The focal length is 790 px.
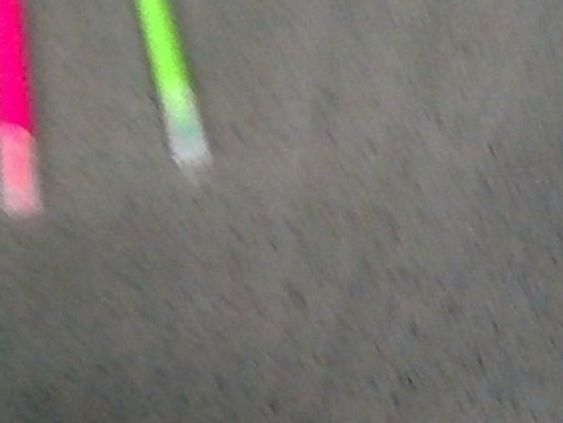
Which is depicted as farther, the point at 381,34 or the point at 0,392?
the point at 381,34

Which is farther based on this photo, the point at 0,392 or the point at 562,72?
the point at 562,72

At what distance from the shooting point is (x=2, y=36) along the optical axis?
1.169ft

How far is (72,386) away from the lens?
0.273 metres

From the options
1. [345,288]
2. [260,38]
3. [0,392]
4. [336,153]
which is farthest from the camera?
[260,38]

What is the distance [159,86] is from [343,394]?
0.517ft

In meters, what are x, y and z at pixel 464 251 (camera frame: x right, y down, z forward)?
(0.072, 0.016, 0.314)

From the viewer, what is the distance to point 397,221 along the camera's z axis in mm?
319

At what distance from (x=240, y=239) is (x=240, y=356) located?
50 millimetres

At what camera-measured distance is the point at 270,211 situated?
319mm

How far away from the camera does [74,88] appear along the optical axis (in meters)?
0.346

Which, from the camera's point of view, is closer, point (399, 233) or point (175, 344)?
point (175, 344)

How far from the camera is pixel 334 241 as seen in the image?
0.313m

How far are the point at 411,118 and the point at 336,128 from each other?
0.033 m

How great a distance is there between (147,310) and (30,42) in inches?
5.67

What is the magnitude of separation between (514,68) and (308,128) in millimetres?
101

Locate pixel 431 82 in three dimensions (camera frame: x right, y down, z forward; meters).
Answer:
(0.066, -0.056, 0.360)

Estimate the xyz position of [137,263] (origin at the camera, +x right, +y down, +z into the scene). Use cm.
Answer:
(-5.5, 2.0, 30.2)

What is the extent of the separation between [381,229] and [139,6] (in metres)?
0.156

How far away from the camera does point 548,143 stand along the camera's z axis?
1.133 feet

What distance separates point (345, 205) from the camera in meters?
0.322

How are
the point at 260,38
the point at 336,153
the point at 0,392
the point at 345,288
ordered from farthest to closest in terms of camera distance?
the point at 260,38 → the point at 336,153 → the point at 345,288 → the point at 0,392

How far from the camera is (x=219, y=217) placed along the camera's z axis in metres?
0.316
